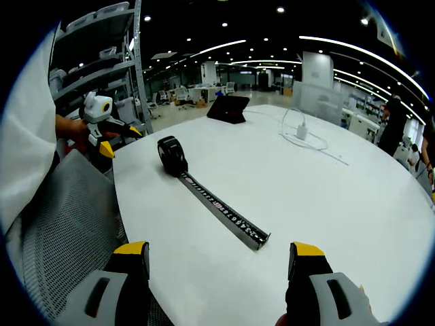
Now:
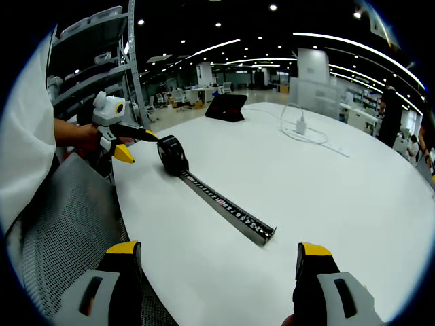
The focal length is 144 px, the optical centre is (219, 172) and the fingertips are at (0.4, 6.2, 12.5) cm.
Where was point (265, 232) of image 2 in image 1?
[259, 237]
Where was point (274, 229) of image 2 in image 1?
[269, 235]
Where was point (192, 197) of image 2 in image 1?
[190, 198]
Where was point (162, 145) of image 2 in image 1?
[162, 146]
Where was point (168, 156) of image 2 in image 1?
[167, 157]
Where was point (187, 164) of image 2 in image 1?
[187, 165]
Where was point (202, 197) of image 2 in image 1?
[200, 200]
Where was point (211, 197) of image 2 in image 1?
[208, 200]
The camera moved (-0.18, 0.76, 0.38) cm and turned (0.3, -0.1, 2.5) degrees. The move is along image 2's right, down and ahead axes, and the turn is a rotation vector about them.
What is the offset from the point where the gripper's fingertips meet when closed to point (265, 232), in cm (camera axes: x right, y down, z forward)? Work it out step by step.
Same point in image 1: (259, 237)
Lens distortion: small
Without the rotation = (259, 237) rotated by (-0.3, 0.1, -2.5) degrees = (262, 236)
Shift in y = 236 - 232 = 4 px, too small to triangulate
Estimated depth ≈ 17.8 cm
Right of the camera ≈ 6.3 cm
Down from the camera ≈ 8.1 cm
Offset = (right, down, depth) - fingertips = (6.3, 8.1, 17.8) - (0.4, 6.2, 12.5) = (5.9, 1.9, 5.3) cm
Between the fingers? no
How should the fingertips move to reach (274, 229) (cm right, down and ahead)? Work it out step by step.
Same point in image 1: (269, 235)
Lens distortion: too large to triangulate
Estimated depth ≈ 18.0 cm
Right of the camera ≈ 7.8 cm
Down from the camera ≈ 7.9 cm
Offset = (right, down, depth) - fingertips = (7.8, 7.9, 18.0) - (0.4, 6.2, 12.5) = (7.4, 1.7, 5.5) cm
Between the fingers? no
